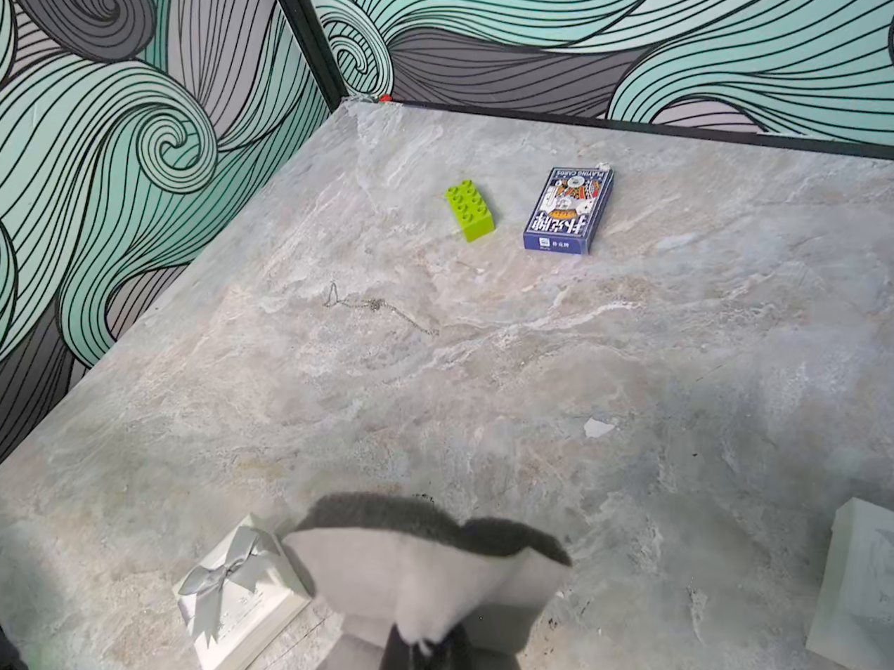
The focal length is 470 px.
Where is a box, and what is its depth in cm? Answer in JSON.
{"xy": [572, 201], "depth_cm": 44.8}
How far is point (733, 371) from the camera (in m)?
0.342
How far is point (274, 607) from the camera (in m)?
0.312
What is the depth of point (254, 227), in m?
0.622
